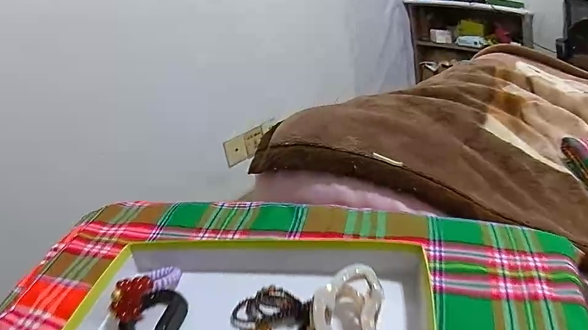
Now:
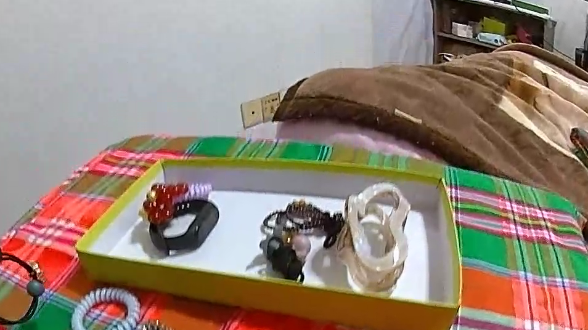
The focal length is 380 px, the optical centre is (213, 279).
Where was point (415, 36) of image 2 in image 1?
[395, 48]
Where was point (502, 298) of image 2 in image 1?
out of view
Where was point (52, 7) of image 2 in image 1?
[22, 63]
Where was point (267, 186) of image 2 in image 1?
[239, 265]
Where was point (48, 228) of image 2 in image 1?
[26, 318]
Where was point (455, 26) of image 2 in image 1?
[433, 33]
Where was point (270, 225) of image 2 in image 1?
[240, 316]
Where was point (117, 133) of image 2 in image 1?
[100, 186]
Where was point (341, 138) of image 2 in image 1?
[319, 191]
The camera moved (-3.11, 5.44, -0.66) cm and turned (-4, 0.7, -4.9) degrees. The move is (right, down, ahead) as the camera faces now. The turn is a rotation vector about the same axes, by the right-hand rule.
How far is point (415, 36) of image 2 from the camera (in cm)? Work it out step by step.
In image 1: (395, 48)
Lens distortion: too large to triangulate
Depth by eye: about 151.0 cm
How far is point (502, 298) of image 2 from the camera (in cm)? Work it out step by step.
In image 1: out of view, so can't triangulate
Depth by eye: about 21.1 cm
